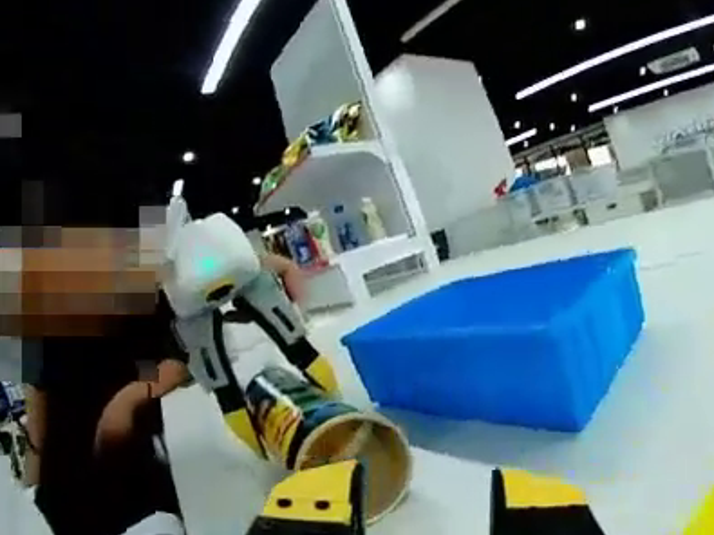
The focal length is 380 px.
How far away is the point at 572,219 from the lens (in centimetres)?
233.2

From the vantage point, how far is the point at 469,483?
0.591 feet

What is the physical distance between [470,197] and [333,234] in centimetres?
170.2

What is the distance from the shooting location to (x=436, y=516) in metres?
0.164

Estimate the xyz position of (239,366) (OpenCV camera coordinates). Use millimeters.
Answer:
(-295, 234, 889)

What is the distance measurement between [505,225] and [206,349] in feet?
7.120

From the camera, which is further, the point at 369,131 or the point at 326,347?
the point at 369,131

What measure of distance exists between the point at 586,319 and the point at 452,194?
2.811 meters

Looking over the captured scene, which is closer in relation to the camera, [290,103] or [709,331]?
[709,331]

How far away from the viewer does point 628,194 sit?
6.203 feet

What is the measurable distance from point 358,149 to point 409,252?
402mm

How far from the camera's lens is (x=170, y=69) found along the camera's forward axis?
8.456 feet

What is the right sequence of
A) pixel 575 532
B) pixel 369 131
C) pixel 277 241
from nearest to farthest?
1. pixel 575 532
2. pixel 369 131
3. pixel 277 241

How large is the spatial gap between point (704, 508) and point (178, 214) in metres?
0.340

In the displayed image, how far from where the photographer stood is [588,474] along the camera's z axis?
0.141 metres

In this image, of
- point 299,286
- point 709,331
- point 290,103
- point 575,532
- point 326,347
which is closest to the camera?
point 575,532

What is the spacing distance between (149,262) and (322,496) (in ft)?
0.705

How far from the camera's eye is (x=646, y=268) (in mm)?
398

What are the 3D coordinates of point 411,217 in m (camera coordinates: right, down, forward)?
(0.190, -0.178, 1.345)

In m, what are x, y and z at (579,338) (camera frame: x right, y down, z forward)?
(0.116, 0.038, 0.175)

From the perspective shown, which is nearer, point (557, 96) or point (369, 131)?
point (369, 131)

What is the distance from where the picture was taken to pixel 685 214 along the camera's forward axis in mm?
616

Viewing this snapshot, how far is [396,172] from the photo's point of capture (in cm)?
134.5
